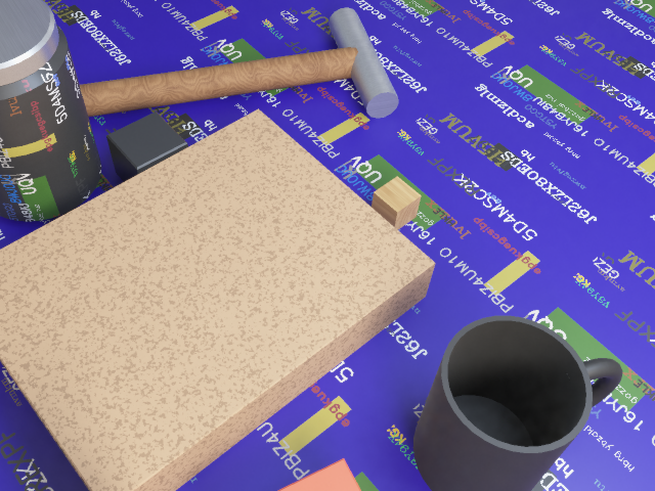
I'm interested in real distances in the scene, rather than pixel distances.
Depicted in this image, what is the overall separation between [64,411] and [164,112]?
0.902 ft

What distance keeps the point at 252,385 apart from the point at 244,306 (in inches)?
2.00

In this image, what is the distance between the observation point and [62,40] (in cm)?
44.8

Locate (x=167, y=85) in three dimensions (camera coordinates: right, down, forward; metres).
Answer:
(-0.124, -0.124, 0.565)

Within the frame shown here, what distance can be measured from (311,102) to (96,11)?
221mm

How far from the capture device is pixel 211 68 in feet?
1.891

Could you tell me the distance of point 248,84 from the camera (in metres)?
0.581

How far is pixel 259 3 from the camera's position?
0.671 meters

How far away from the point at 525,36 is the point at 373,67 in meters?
0.168

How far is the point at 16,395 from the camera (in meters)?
0.432

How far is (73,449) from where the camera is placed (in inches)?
14.69

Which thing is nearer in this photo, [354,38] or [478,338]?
[478,338]

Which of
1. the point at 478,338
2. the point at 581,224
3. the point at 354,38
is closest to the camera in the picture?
the point at 478,338

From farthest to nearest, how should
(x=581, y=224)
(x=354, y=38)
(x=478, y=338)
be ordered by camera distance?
(x=354, y=38) > (x=581, y=224) > (x=478, y=338)

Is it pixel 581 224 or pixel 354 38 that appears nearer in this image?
pixel 581 224

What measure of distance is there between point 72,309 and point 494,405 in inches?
10.04

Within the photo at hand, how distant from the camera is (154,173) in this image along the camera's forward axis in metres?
0.488

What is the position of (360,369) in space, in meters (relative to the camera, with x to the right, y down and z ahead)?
(0.021, 0.077, 0.454)

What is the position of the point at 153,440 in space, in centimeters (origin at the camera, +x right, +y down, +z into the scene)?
(-9.0, 10.1, 37.8)

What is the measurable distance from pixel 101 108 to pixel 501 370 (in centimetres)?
35.3

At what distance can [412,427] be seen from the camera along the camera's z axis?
1.422 ft

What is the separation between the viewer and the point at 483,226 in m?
0.528
